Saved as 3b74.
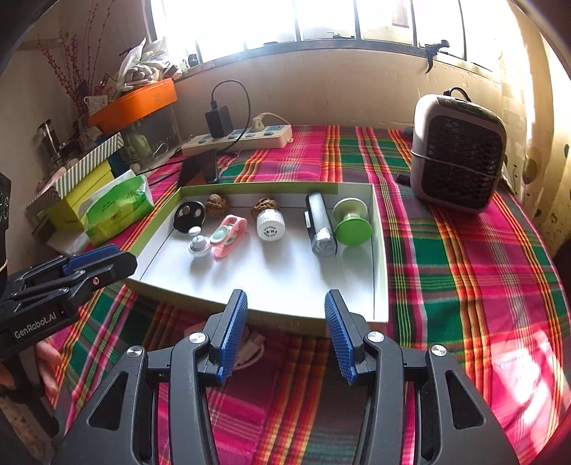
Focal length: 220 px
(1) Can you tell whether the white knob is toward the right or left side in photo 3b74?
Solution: Left
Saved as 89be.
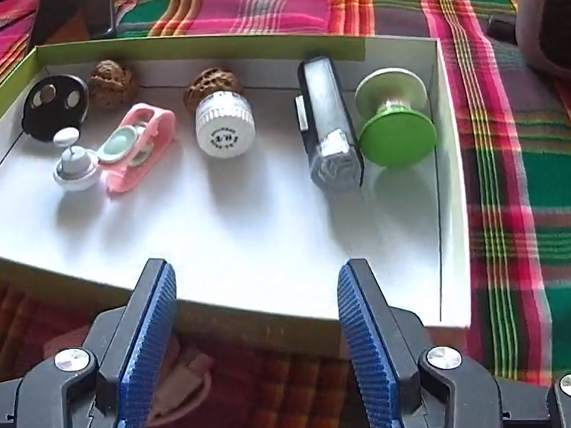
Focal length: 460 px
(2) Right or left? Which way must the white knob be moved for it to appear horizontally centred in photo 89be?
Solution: Right
